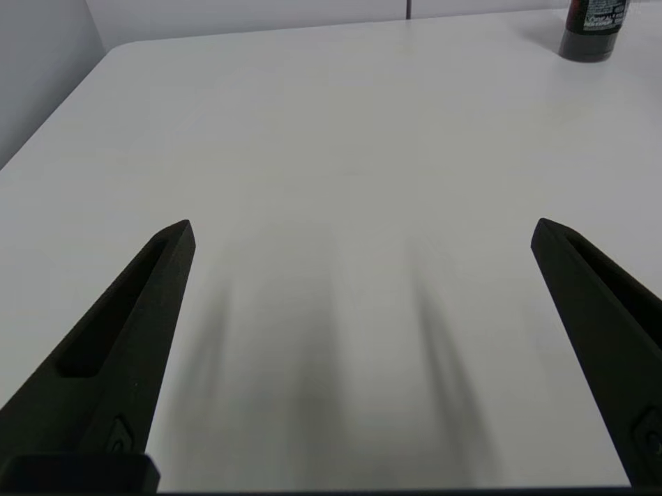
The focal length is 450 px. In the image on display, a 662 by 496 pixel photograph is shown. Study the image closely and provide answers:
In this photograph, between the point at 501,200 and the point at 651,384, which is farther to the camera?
the point at 501,200

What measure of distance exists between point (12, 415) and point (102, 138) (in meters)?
0.376

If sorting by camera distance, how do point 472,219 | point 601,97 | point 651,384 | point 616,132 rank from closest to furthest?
point 651,384 → point 472,219 → point 616,132 → point 601,97

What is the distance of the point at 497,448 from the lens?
0.571 feet

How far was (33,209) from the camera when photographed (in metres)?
0.319

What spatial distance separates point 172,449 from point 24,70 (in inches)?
15.97

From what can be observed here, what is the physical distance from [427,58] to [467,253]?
11.70 inches

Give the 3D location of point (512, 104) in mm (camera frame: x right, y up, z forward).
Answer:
(155, 123, 384)

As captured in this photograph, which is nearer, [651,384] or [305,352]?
[651,384]

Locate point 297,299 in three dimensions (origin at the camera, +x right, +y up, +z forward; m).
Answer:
(-0.018, -0.027, 0.239)

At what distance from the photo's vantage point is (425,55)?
0.479 metres

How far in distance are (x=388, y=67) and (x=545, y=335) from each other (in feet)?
1.112

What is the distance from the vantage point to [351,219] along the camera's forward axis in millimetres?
285

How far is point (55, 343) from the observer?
229 mm

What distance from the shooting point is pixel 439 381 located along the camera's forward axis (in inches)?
7.78

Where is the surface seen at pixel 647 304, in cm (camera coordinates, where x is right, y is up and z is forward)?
(6.3, -1.1, 8.8)

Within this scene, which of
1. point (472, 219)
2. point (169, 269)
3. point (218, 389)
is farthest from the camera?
point (472, 219)

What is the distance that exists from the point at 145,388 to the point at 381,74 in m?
0.422

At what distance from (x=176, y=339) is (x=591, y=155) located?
11.93 inches

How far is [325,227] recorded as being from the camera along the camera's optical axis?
28.1 centimetres

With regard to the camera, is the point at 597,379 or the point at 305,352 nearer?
the point at 597,379

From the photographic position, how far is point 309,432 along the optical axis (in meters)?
0.185

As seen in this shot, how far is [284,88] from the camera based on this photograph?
1.442ft
